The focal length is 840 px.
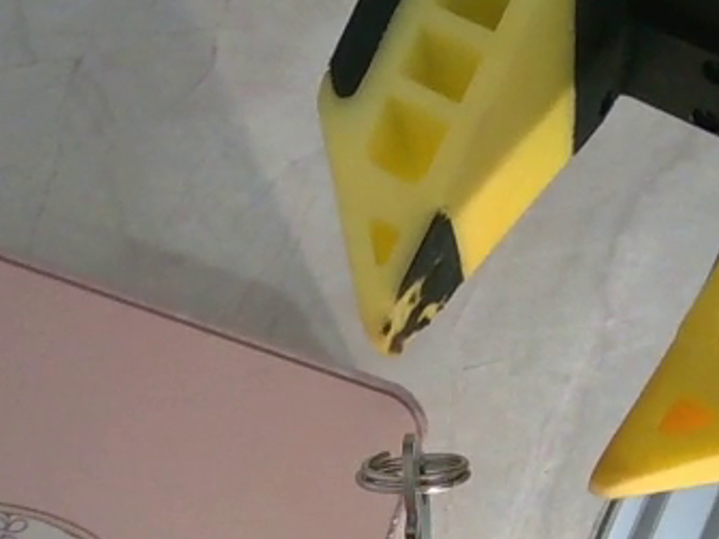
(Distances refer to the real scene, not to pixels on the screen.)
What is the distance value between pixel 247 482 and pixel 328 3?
0.21 meters

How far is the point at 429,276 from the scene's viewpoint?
126 millimetres

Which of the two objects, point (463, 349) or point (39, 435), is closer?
point (39, 435)

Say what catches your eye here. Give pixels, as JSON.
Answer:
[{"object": "key", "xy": [414, 514]}]

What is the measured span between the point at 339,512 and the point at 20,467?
92mm

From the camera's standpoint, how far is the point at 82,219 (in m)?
0.34

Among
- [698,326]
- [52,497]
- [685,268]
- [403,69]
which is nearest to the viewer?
[698,326]

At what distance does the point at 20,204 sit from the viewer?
337 mm

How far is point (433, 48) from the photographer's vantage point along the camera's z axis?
0.403 ft

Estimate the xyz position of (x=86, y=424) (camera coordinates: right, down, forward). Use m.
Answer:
(-0.078, 0.045, 0.246)

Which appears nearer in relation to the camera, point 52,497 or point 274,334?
point 52,497

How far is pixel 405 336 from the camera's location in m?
0.13

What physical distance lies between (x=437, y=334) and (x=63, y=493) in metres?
0.16

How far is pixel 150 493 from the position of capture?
245 millimetres

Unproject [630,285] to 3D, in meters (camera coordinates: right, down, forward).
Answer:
(0.120, 0.007, 0.364)

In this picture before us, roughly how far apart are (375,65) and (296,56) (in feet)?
0.81

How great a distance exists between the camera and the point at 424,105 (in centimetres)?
11.9

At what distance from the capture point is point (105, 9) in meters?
0.35
